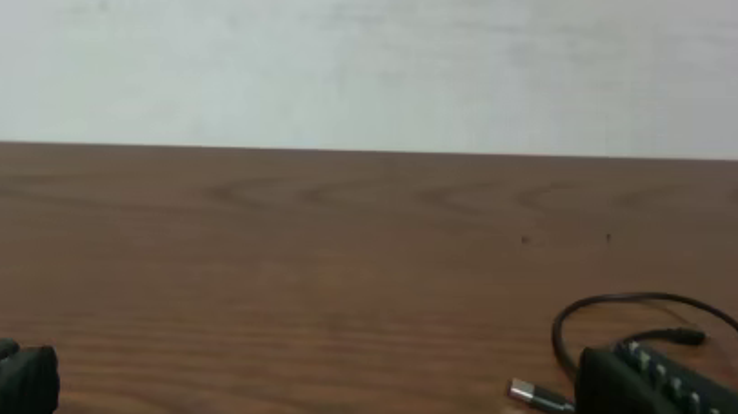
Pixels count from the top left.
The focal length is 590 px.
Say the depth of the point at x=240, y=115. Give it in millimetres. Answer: approx. 598 mm
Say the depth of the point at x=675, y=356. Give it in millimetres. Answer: approx. 402 mm
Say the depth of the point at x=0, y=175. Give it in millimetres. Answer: approx. 524 mm
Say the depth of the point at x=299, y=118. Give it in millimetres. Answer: approx. 610 mm
